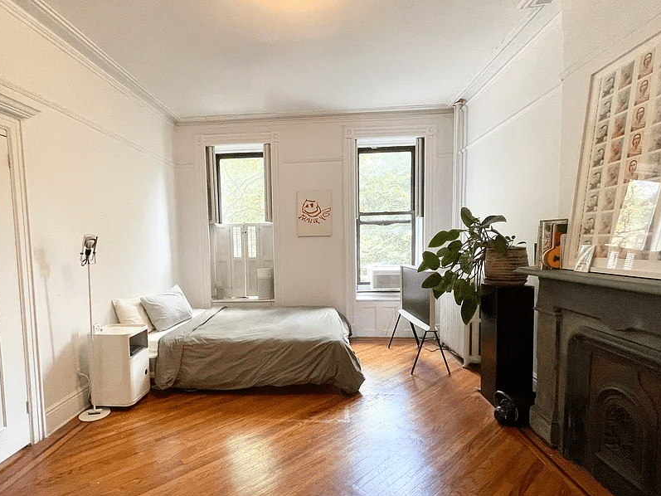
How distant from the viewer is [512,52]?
326 cm

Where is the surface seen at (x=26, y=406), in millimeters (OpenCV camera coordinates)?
(-1951, 1019, 2111)

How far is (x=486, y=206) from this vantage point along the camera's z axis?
12.3ft

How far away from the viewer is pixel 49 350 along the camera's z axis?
7.63 feet

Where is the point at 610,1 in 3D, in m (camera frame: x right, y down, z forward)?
(1.44, -1.28, 2.16)

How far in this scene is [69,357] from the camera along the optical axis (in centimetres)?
251

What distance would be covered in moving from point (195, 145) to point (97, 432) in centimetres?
345

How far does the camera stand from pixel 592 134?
221 centimetres

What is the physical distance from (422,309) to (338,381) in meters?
1.02

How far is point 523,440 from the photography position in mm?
2385

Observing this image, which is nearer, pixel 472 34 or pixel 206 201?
pixel 472 34

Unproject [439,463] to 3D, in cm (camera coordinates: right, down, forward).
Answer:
(62, 125, 211)

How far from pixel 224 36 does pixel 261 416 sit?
9.43 feet

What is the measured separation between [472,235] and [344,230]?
1.99 metres

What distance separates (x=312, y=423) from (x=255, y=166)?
11.1 ft

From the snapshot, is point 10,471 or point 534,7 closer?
point 10,471

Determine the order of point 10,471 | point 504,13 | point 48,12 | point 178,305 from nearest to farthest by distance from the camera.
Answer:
point 10,471, point 48,12, point 504,13, point 178,305

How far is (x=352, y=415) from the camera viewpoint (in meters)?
2.66

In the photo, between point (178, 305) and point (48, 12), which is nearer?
point (48, 12)

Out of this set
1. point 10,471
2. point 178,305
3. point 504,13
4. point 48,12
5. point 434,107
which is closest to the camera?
point 10,471

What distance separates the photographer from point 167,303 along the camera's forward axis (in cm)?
355

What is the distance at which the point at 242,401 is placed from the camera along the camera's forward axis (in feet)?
9.49

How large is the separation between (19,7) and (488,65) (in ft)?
11.7
